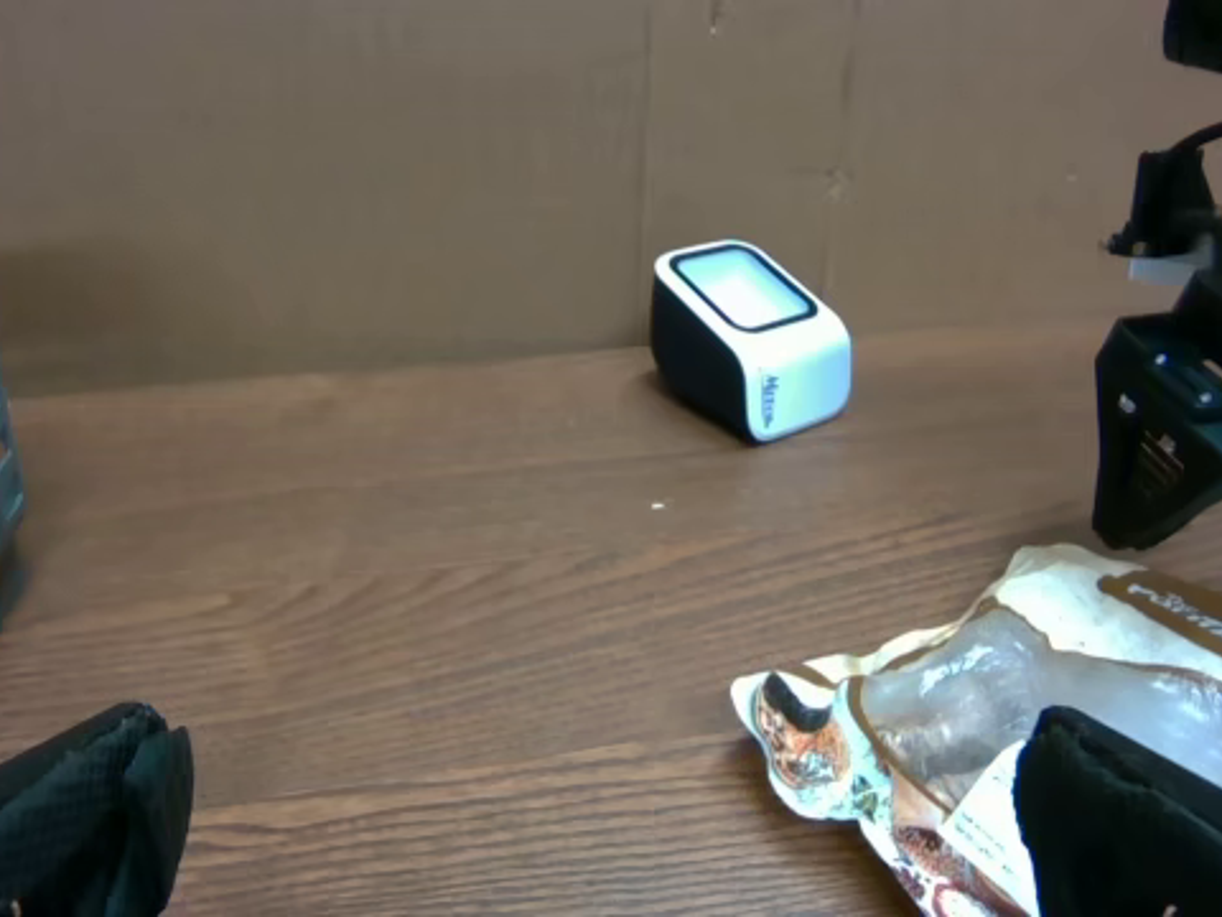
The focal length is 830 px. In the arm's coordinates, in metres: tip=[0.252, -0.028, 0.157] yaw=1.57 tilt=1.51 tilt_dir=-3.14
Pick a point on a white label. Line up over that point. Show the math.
White label: pixel (983, 829)
Where the gripper would land: below the picture
Offset right in the picture ≈ 0.119 m
Offset up in the picture ≈ 0.091 m
Picture right, in the arm's axes = (cos(yaw), sin(yaw)) = (cos(1.57), sin(1.57)) = (0.001, 1.000)
Picture up, in the arm's axes = (-sin(yaw), cos(yaw)) = (-1.000, 0.001)
Move = offset right × picture right + offset up × picture up = 0.119 × (0.001, 1.000) + 0.091 × (-1.000, 0.001) = (-0.091, 0.119) m
Goal = tip + move = (0.252, -0.028) + (-0.091, 0.119) = (0.161, 0.091) m
Length of the move = √((-0.091)² + 0.119²) = 0.150 m
Already lined up (within 0.02 m)? 0.150 ≥ 0.02, so no
